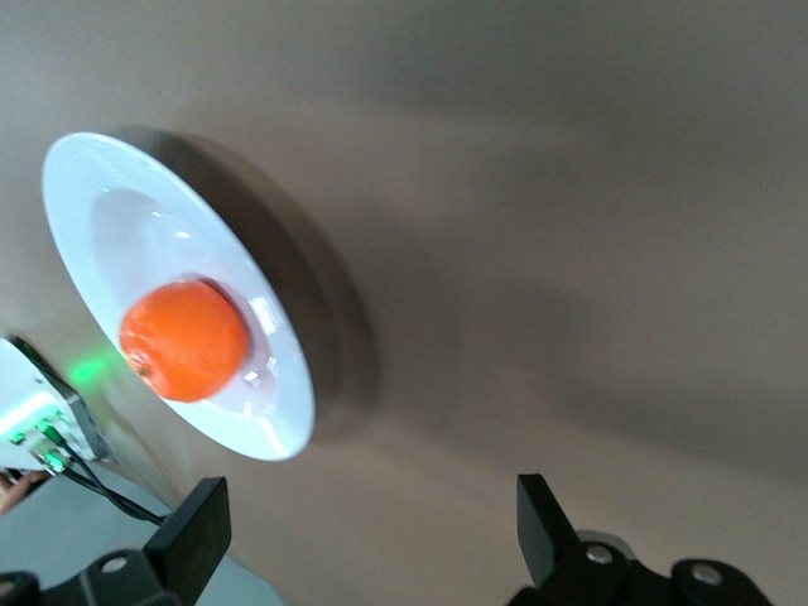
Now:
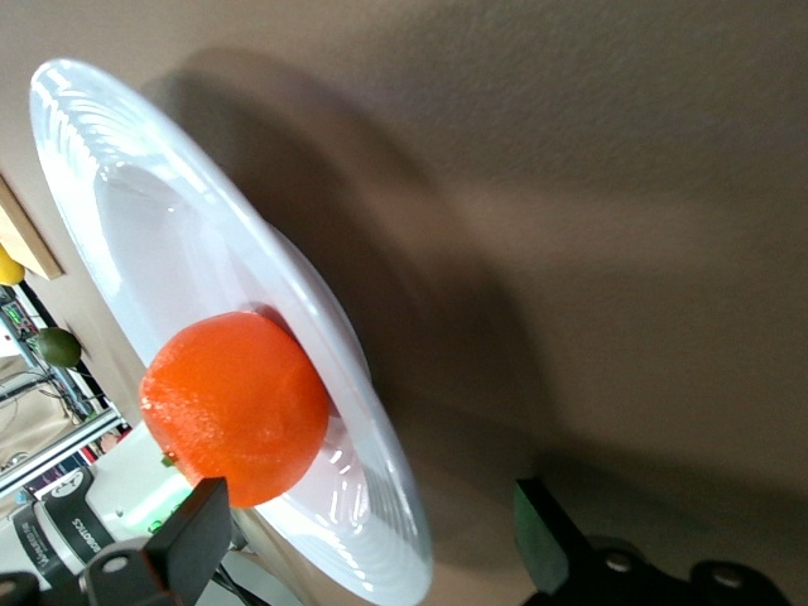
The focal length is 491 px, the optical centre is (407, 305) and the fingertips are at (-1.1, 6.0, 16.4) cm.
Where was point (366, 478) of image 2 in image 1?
[275, 387]
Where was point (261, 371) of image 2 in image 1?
[213, 322]
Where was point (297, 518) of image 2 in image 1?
[213, 416]
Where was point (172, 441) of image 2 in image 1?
[155, 361]
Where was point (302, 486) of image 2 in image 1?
[225, 396]
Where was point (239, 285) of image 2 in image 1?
[188, 266]
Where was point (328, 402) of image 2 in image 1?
[250, 343]
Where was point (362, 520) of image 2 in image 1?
[269, 414]
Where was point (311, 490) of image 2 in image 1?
[230, 400]
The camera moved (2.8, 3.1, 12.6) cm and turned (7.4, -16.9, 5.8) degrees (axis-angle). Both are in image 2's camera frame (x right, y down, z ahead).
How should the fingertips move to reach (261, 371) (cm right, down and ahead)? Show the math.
Same point in image 1: (213, 322)
Lens distortion: small
With the camera's turn undone = (213, 322) rotated by (-7.4, 16.9, -5.8) degrees = (371, 395)
Disparity in x = 371 − 261 = 110 px
Pixels from centre = 371 − 407 = -36 px
Depth = (focal length × move right − pixels from centre × move ahead) / disparity = (491 × 2.8 − (-36) × 12.6) / 110 = (1374.8 − (-453.6)) / 110 = 1828.4 / 110 = 16.6 cm
Right of the camera = (x − centre x) × depth / focal length = (261 − 407) × 16.6 / 491 = -4.9 cm
Down from the camera = (y − centre y) × depth / focal length = (371 − 305) × 16.6 / 491 = 2.2 cm
Offset = (right, down, depth) − fingertips = (-4.9, 2.2, 16.6) − (-1.1, 6.0, 16.4) = (-3.8, -3.8, 0.2) cm
Between the fingers? no
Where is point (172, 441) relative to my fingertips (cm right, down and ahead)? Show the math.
Same point in image 1: (155, 361)
Lens distortion: small
With the camera's turn undone = (155, 361) rotated by (-7.4, 16.9, -5.8) degrees = (323, 435)
Disparity in x = 323 − 172 = 151 px
Pixels from centre = 323 − 407 = -84 px
Depth = (focal length × move right − pixels from centre × move ahead) / disparity = (491 × 2.8 − (-84) × 12.6) / 151 = (1374.8 − (-1058.4)) / 151 = 2433.2 / 151 = 16.1 cm
Right of the camera = (x − centre x) × depth / focal length = (172 − 407) × 16.1 / 491 = -7.7 cm
Down from the camera = (y − centre y) × depth / focal length = (441 − 305) × 16.1 / 491 = 4.5 cm
Offset = (right, down, depth) − fingertips = (-7.7, 4.5, 16.1) − (-1.1, 6.0, 16.4) = (-6.6, -1.5, -0.3) cm
Between the fingers? no
